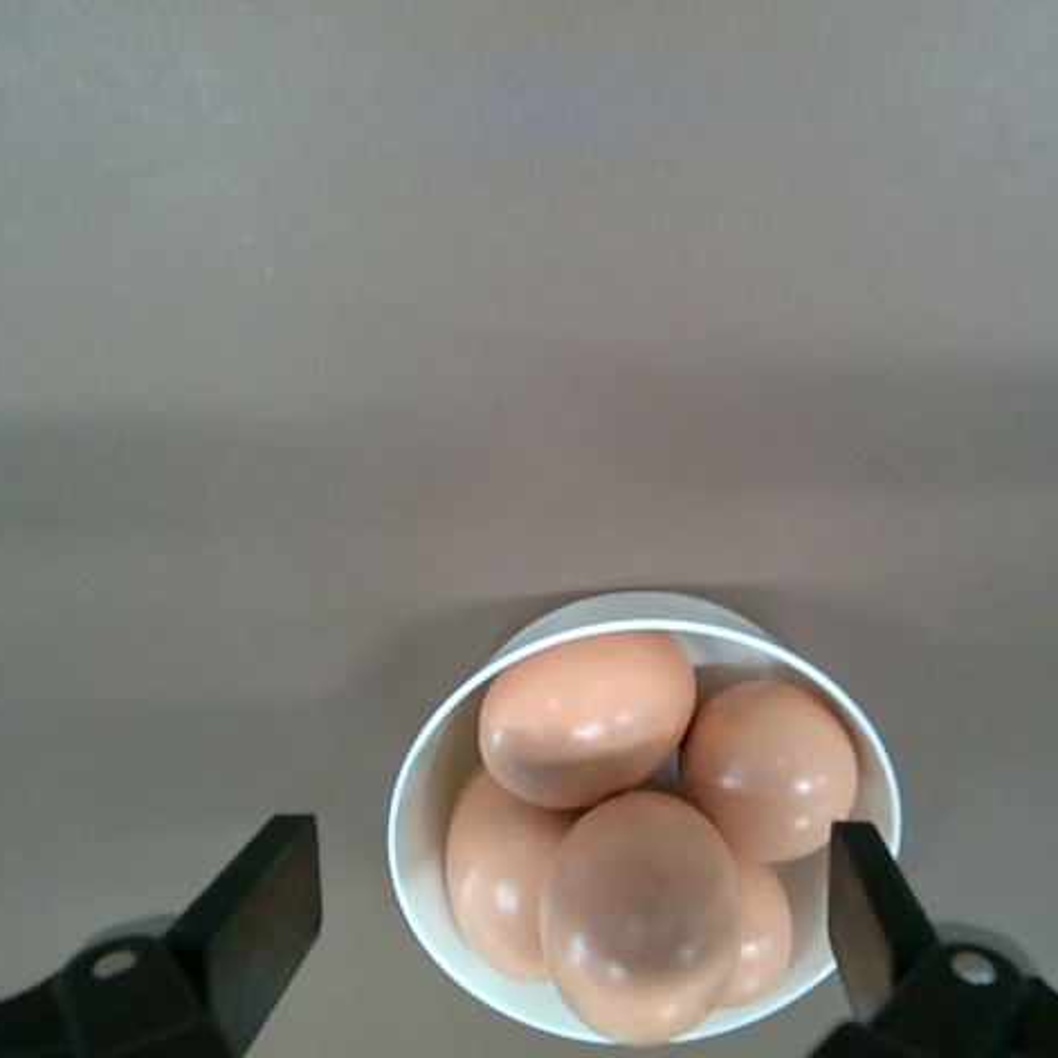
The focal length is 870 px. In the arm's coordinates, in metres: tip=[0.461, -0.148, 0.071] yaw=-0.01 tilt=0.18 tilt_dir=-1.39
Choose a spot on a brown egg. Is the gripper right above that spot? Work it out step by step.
Brown egg: pixel (580, 719)
Going straight down, the gripper lands at: (584, 743)
Error right in the picture ~ -0.001 m
Error up in the picture ~ 0.005 m
Picture right, in the arm's axes = (cos(yaw), sin(yaw)) = (cos(-0.01), sin(-0.01)) = (1.000, -0.010)
Picture up, in the arm's axes = (-sin(yaw), cos(yaw)) = (0.010, 1.000)
Move = error right * picture right + error up * picture up = -0.001 * (1.000, -0.010) + 0.005 * (0.010, 1.000) = (-0.001, 0.005) m
Target = tip + move = (0.461, -0.148) + (-0.001, 0.005) = (0.460, -0.143) m
Length of the move = sqrt((-0.001)**2 + 0.005**2) = 0.005 m
Lined up (within 0.02 m)? 0.005 < 0.02, so yes
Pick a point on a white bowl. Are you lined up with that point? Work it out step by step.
White bowl: pixel (416, 868)
Going straight down, the gripper lands at: (584, 743)
Error right in the picture ~ -0.043 m
Error up in the picture ~ -0.037 m
Picture right, in the arm's axes = (cos(yaw), sin(yaw)) = (cos(-0.01), sin(-0.01)) = (1.000, -0.010)
Picture up, in the arm's axes = (-sin(yaw), cos(yaw)) = (0.010, 1.000)
Move = error right * picture right + error up * picture up = -0.043 * (1.000, -0.010) + (-0.037) * (0.010, 1.000) = (-0.043, -0.037) m
Target = tip + move = (0.461, -0.148) + (-0.043, -0.037) = (0.418, -0.185) m
Length of the move = sqrt((-0.043)**2 + (-0.037)**2) = 0.057 m
Lined up (within 0.02 m)? 0.057 >= 0.02, so no
